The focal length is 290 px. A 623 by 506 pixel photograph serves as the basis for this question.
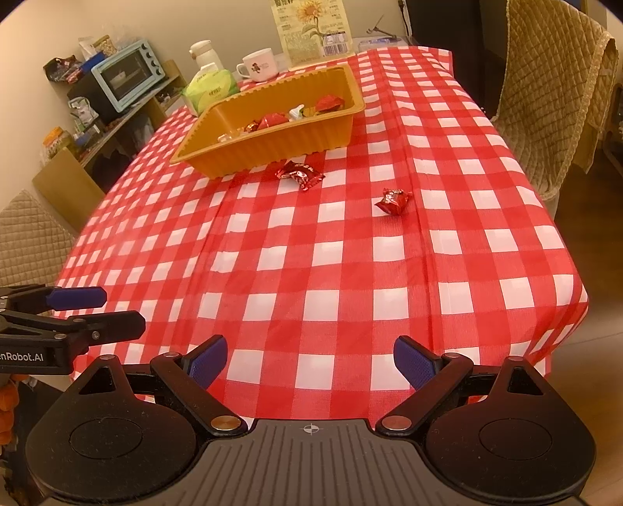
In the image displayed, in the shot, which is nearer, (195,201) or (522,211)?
(522,211)

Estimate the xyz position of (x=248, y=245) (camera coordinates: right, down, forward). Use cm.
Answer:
(-6.7, -2.6, 30.9)

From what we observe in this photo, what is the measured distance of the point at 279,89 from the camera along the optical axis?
0.449m

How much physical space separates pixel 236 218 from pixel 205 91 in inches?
20.24

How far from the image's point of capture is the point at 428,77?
1.487 feet

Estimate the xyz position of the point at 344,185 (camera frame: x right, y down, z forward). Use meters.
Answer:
(0.038, -0.096, 0.322)

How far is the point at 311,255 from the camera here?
277mm

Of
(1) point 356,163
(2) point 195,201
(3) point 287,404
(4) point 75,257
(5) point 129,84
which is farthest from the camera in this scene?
(5) point 129,84

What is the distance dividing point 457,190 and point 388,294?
14.4 centimetres

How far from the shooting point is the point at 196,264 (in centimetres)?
31.3

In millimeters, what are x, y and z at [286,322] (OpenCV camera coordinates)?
(-20, 45, 243)

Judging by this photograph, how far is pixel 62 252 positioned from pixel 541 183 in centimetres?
170.6

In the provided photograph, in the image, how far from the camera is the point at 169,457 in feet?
0.139

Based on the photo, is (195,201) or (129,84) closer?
(195,201)

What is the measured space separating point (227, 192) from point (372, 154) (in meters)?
0.198

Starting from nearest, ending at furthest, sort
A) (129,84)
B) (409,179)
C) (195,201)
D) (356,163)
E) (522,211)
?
(522,211) < (409,179) < (356,163) < (195,201) < (129,84)

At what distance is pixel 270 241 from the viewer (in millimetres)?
303

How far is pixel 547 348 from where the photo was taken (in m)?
0.224

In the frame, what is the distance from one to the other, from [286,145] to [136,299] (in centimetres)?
27.9

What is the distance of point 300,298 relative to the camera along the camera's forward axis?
0.829 feet

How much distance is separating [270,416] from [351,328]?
9.3 cm

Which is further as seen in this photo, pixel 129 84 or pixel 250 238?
pixel 129 84

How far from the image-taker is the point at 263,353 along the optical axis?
231mm
